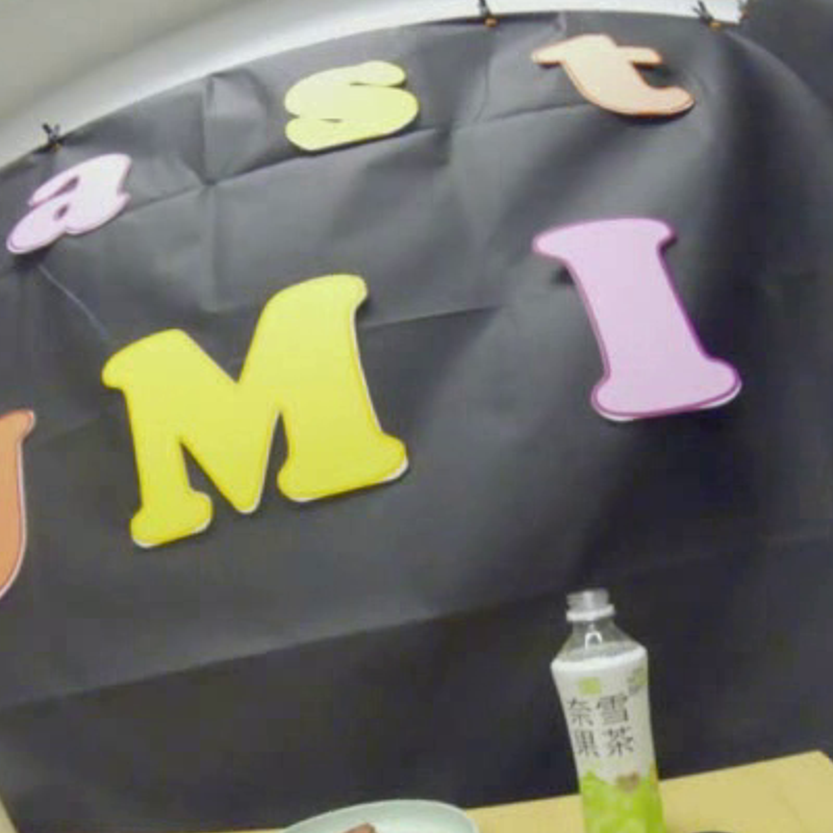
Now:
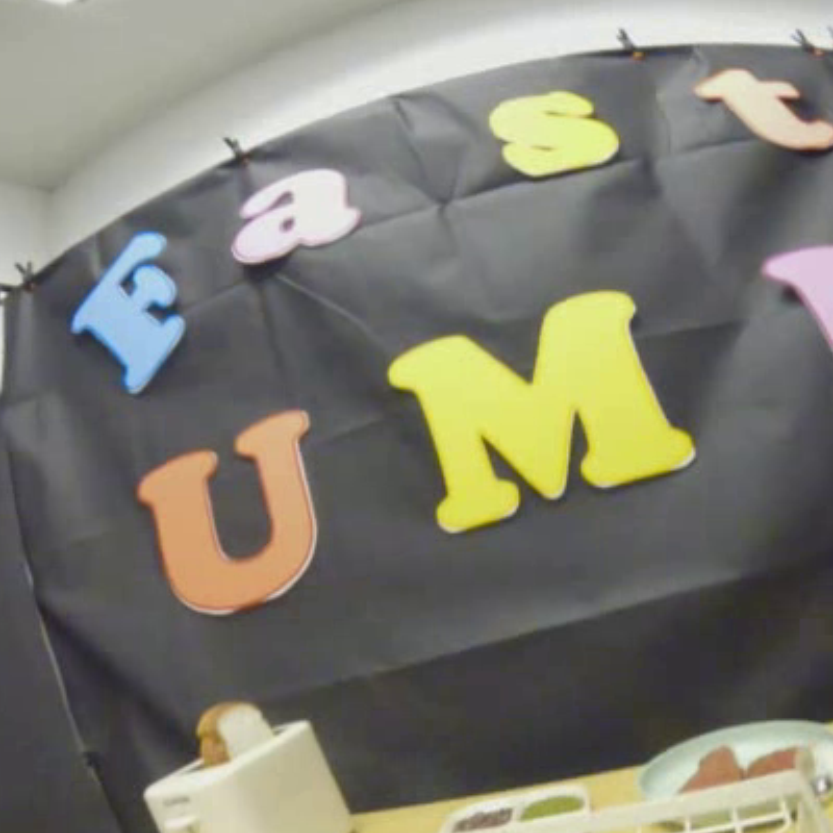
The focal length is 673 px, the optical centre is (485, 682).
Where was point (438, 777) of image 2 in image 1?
[129, 809]
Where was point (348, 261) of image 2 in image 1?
[100, 249]
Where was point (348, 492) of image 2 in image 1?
[59, 499]
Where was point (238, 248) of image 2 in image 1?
[13, 238]
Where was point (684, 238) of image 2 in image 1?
[456, 213]
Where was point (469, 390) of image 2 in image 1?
[174, 389]
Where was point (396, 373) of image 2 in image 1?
[110, 371]
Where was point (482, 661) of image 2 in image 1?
[157, 690]
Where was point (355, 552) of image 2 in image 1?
[59, 563]
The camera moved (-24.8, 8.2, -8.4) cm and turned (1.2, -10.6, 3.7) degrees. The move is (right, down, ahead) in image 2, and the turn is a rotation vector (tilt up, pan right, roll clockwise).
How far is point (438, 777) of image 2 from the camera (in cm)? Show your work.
In image 1: (129, 809)
Lens distortion: too large to triangulate
Estimated depth ≈ 93.7 cm
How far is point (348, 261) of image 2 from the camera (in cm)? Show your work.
In image 1: (100, 249)
Lens distortion: too large to triangulate
Estimated depth ≈ 83.4 cm
